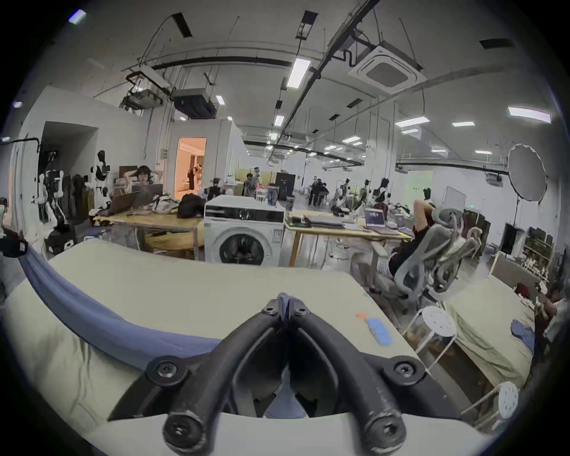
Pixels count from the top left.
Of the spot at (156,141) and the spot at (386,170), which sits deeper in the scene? The spot at (386,170).
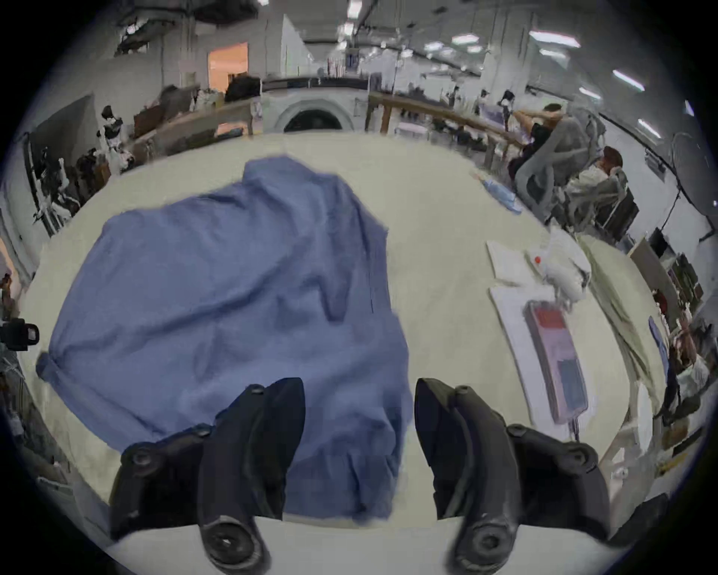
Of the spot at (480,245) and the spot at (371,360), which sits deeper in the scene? The spot at (480,245).
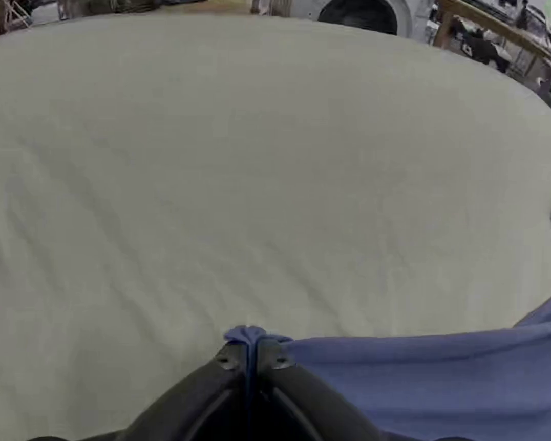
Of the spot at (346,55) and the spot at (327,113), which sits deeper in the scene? The spot at (346,55).
